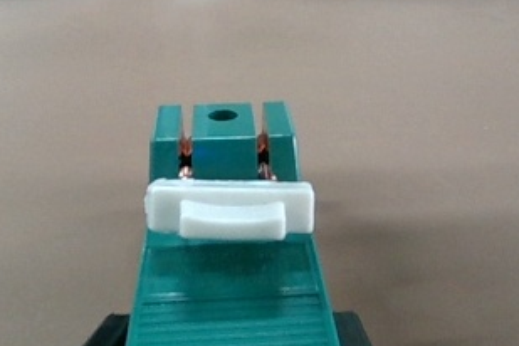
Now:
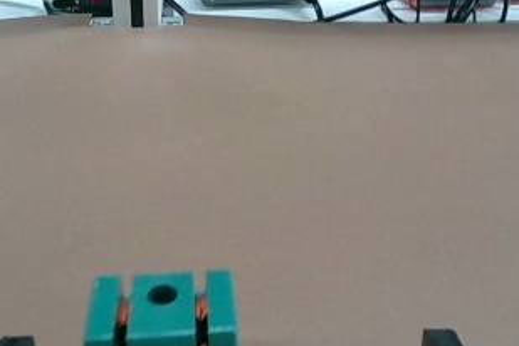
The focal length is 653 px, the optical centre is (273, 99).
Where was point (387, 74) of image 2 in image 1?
[427, 18]
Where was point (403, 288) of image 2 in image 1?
[452, 164]
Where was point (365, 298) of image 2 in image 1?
[414, 171]
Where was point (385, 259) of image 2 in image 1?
[432, 145]
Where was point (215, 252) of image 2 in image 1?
hidden
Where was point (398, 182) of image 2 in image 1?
[443, 92]
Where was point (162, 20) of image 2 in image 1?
out of view
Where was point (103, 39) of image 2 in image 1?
out of view
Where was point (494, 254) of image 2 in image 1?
out of view
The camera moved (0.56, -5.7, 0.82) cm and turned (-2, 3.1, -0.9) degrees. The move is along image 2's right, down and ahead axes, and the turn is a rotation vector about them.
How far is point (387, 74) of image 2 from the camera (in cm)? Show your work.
In image 1: (427, 18)
Lens distortion: small
With the camera's turn undone = (427, 18) rotated by (2, -3.1, 0.9) degrees = (392, -2)
Shift in y = -2 - 74 = -76 px
Pixels from centre = -2 - 99 = -101 px
Depth = (focal length × move down - pixels from centre × move ahead) / shift = (653 × (-5.7) - (-101) × 0.82) / (-76) = (-3722.1 - (-82.82)) / (-76) = -3639.28 / (-76) = 47.9 cm
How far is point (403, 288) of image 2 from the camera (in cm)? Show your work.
In image 1: (452, 164)
Lens distortion: small
With the camera's turn undone = (452, 164) rotated by (2, -3.1, 0.9) degrees = (413, 143)
Shift in y = 143 - 288 = -145 px
Pixels from centre = 143 - 99 = 44 px
Depth = (focal length × move down - pixels from centre × move ahead) / shift = (653 × (-5.7) - 44 × 0.82) / (-145) = (-3722.1 - 36.08) / (-145) = -3758.18 / (-145) = 25.9 cm
